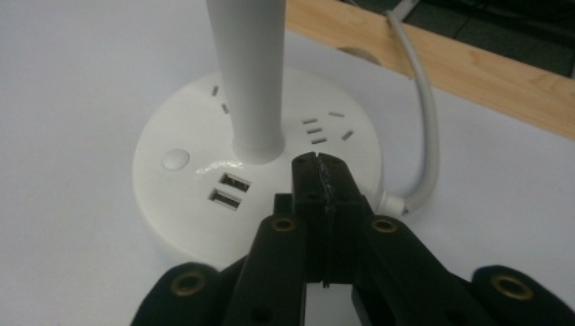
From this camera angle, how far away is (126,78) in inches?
8.05

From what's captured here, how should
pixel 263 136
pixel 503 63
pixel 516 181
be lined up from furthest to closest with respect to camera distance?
pixel 503 63 > pixel 516 181 > pixel 263 136

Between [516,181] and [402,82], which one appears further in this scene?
[402,82]

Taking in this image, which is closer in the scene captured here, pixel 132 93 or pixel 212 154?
pixel 212 154

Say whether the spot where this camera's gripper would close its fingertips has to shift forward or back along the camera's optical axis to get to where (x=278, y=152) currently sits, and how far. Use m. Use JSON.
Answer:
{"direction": "forward", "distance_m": 0.022}

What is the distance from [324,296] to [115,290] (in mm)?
93

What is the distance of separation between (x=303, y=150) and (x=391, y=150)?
0.223 ft

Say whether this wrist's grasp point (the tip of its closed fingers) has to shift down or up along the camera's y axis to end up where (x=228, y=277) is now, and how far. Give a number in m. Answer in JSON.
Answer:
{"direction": "down", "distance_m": 0.019}

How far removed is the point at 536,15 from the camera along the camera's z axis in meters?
1.464

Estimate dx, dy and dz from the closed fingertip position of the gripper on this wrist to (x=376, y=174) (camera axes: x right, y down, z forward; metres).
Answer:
(0.032, -0.001, 0.021)

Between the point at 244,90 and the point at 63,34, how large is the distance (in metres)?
0.217

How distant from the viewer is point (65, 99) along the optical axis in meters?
0.192

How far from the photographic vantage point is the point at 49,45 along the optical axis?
0.724 ft

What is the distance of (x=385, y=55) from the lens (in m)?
0.262

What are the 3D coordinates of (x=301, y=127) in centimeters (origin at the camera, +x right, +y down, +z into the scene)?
(0.7, -1.8, 14.7)

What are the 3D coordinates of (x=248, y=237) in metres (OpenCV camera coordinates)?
(-0.015, 0.029, 0.116)

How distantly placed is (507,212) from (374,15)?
0.222 m

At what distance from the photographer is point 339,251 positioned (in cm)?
7.8

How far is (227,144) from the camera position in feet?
0.457

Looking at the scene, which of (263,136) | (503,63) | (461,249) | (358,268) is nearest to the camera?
(358,268)

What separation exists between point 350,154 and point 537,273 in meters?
0.109

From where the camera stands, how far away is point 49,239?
0.467 feet

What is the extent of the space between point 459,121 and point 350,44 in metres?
0.124

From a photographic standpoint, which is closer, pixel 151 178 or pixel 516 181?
pixel 151 178

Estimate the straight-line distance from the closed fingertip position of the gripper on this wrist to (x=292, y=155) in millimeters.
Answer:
27

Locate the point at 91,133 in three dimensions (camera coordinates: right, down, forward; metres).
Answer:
(-0.119, -0.017, 0.178)

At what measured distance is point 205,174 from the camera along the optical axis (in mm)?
130
